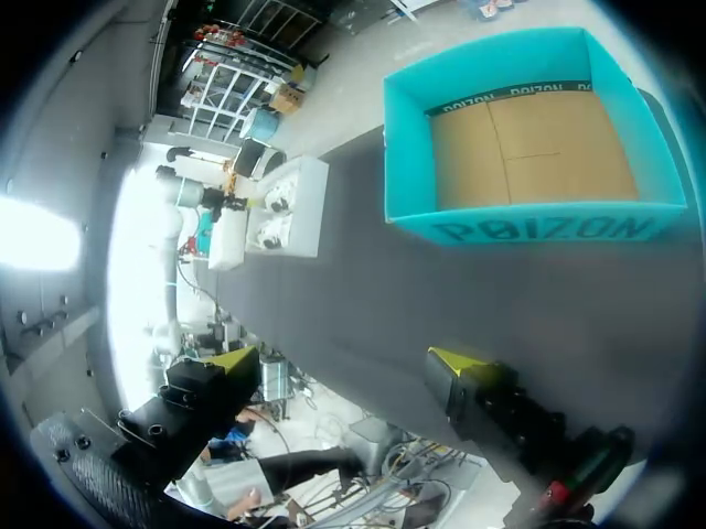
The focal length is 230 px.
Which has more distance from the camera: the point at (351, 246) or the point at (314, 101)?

The point at (314, 101).

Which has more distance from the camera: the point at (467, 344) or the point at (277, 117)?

The point at (277, 117).

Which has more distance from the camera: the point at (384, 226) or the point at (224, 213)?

The point at (224, 213).

